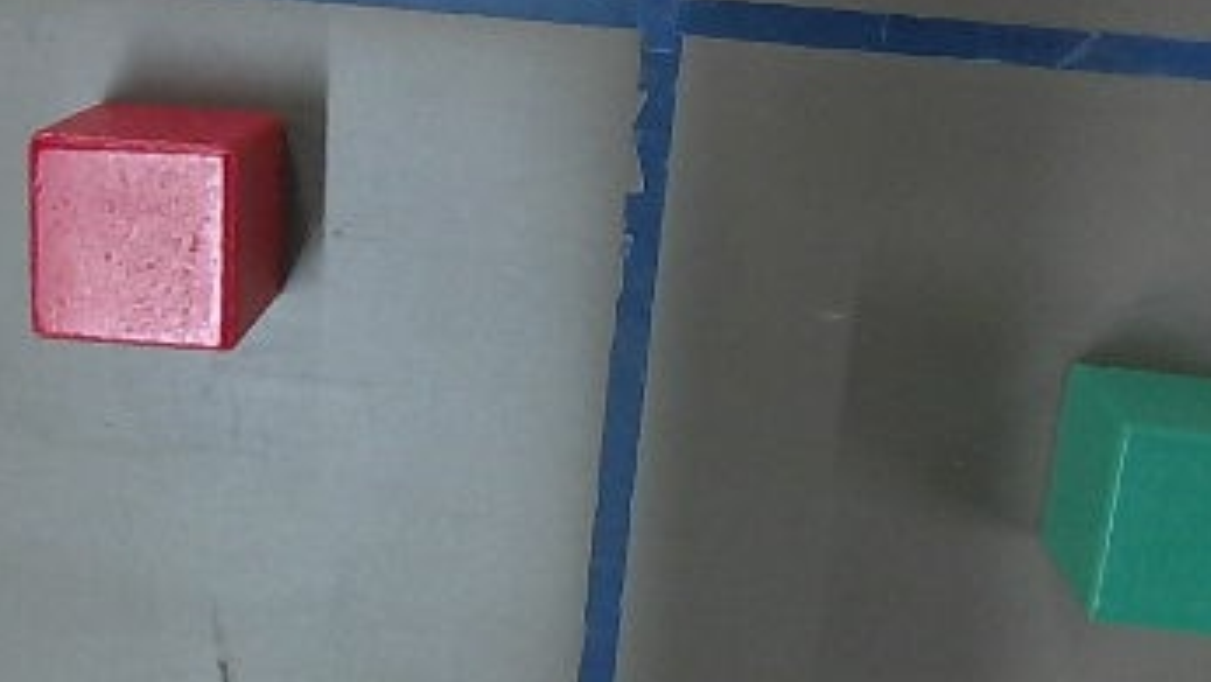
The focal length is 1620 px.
[request] I want to know how far the red block is from the camera.
[reply] about 37 cm
[request] is the red block over 20 cm wide
True or false?
[reply] false
